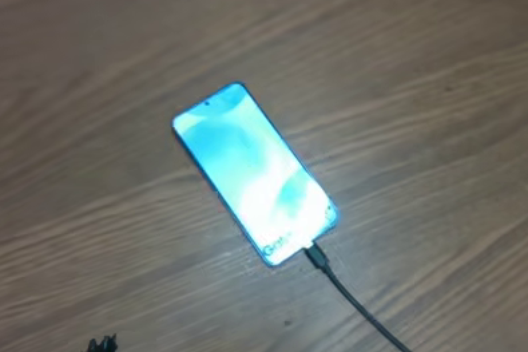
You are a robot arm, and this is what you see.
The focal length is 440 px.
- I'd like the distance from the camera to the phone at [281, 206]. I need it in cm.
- 37.3cm
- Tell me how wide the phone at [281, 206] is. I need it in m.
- 0.073m
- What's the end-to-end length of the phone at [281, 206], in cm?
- 15.8cm
